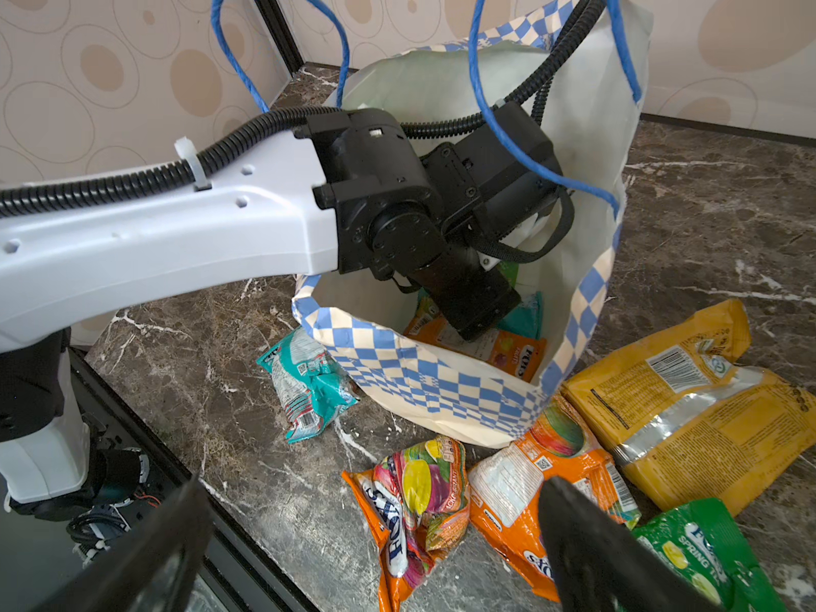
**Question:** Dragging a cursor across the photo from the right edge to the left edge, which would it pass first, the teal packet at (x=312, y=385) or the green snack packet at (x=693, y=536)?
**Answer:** the green snack packet

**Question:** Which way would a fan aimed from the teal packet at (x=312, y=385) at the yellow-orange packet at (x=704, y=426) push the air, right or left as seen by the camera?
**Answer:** right

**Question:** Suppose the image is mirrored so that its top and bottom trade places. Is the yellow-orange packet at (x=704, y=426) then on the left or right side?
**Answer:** right

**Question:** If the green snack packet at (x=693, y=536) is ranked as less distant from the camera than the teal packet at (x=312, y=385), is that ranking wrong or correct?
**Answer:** correct

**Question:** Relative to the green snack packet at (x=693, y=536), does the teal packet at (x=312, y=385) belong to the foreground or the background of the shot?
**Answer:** the background

